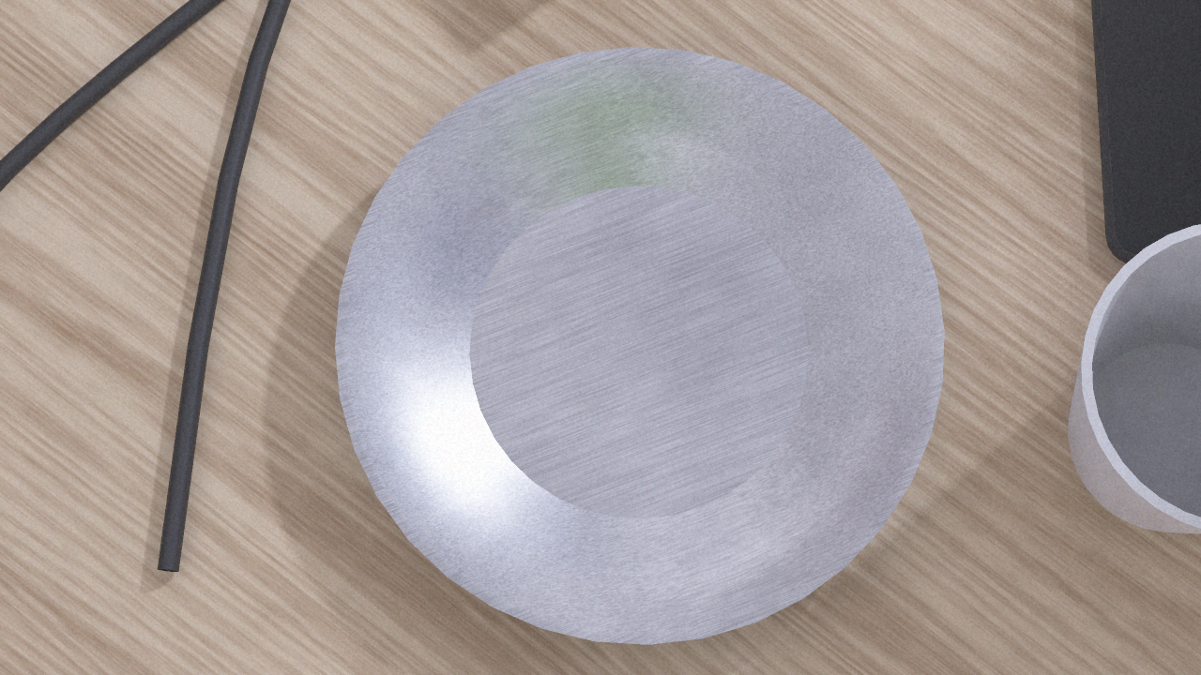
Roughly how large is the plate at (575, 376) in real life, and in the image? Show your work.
True span: about 18.6 cm
Edges: (369, 480), (909, 210)
Span in the image = sqrt((909 - 369)^2 + (480 - 210)^2) = 604 px
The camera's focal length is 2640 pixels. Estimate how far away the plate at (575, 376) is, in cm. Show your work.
Depth = focal length * true span / span in the image = 2640 * 18.6 / 604 = 81.3 cm
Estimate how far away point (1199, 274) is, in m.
0.769
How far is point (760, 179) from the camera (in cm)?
83.2
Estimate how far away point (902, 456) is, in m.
0.804
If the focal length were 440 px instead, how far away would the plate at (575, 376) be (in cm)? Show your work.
Depth = focal length * true span / span in the image = 440 * 18.6 / 604 = 13.5 cm
